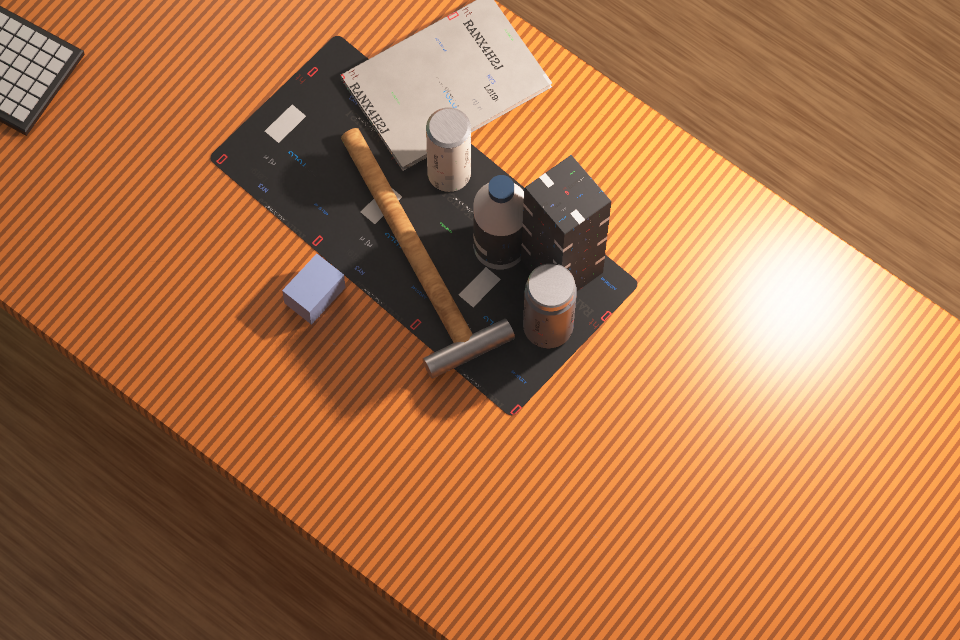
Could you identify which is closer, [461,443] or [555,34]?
[461,443]

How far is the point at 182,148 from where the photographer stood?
3353mm

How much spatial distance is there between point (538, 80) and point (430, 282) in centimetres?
30.5

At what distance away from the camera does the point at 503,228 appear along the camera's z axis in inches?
125.27

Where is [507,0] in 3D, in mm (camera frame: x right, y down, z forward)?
(42, -485, 4152)

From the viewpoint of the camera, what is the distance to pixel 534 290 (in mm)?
3142

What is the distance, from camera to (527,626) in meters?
3.133

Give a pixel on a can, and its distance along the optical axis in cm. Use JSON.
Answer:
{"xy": [448, 149], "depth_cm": 321.4}

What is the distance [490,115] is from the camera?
11.012ft

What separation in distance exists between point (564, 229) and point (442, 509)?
0.366 m

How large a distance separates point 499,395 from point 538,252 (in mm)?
176

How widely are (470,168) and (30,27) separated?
58.2 centimetres

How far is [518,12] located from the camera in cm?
414.5

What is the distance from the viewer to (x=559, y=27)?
4135mm

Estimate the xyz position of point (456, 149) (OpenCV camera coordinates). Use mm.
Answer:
(-28, -201, 3218)

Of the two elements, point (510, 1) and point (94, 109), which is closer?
point (94, 109)

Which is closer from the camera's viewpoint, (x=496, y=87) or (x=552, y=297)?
(x=552, y=297)

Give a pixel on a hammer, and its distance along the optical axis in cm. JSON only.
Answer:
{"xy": [425, 270], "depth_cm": 326.6}

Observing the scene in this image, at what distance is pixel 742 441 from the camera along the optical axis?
321.6 cm
